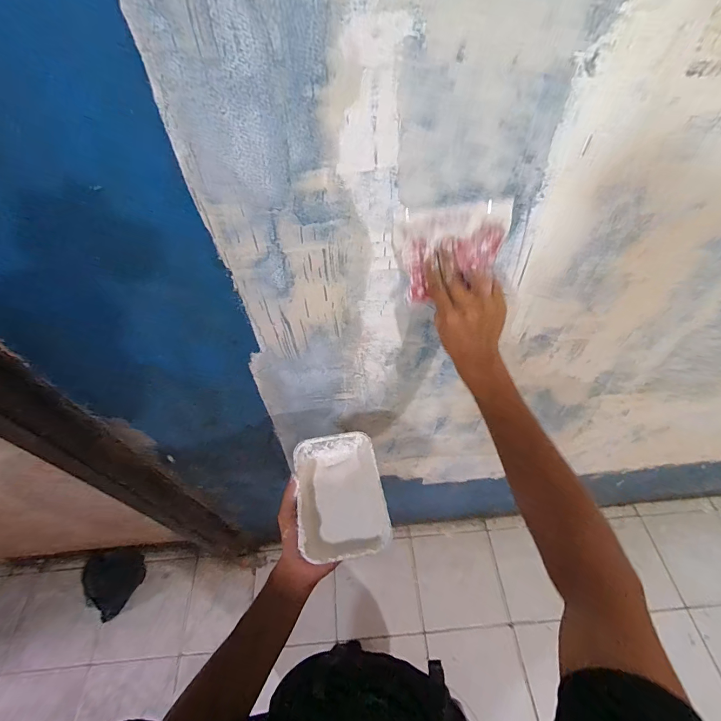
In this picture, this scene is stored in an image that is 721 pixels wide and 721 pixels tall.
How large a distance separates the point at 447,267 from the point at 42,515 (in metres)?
1.55

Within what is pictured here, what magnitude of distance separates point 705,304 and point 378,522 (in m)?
0.58

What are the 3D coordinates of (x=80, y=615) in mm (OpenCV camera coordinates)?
(-1071, 976, 1399)

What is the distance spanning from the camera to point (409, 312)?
0.51m

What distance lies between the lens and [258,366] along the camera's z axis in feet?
1.86

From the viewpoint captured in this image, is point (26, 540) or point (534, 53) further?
point (26, 540)

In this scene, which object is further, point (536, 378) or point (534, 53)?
point (536, 378)

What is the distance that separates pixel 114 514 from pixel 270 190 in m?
1.51

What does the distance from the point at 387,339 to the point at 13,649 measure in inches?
74.53

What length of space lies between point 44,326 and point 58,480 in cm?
94.7

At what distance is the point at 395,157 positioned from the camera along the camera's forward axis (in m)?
0.34

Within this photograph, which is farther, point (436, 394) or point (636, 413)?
point (636, 413)

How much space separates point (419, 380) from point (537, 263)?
0.27 metres

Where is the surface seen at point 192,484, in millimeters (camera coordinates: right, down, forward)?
(-433, 319, 940)

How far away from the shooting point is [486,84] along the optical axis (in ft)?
0.99

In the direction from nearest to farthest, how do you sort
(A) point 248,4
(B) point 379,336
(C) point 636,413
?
(A) point 248,4
(B) point 379,336
(C) point 636,413

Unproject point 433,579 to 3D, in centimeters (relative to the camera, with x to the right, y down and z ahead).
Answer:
(27.5, 83.0, 138.3)

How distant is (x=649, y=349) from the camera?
2.031 ft

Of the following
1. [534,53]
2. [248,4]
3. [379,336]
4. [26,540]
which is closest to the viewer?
[248,4]

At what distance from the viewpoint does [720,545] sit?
4.431 ft

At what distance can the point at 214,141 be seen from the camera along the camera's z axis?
1.041 feet

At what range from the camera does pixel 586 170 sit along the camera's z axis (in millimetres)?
364

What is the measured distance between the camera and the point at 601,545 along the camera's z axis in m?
0.33
